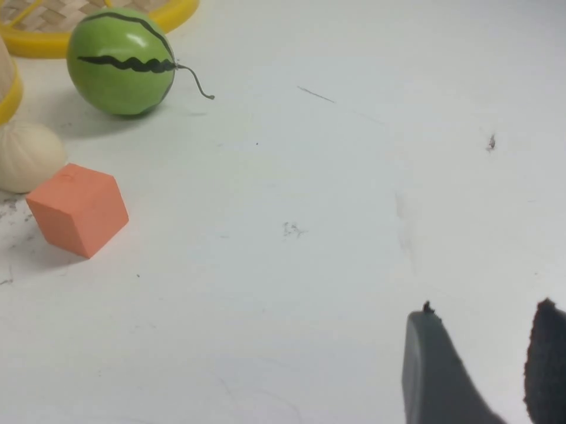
Query: How far back from the lens is the spot at pixel <382, 150>, in inches?
Result: 14.2 in.
Query: From where the camera is, is the spot at pixel <310, 193> the more distant one compared to the spot at pixel <51, 202>? Write 1 for yes and 0 for no.
Result: 1
Query: Next: the spot at pixel <407, 132> or the spot at pixel <559, 213>, which is closer to the camera?
Result: The spot at pixel <559, 213>.
Query: What depth would a depth sensor at the camera report for the spot at pixel <23, 174>, in inches?
Result: 13.3 in.
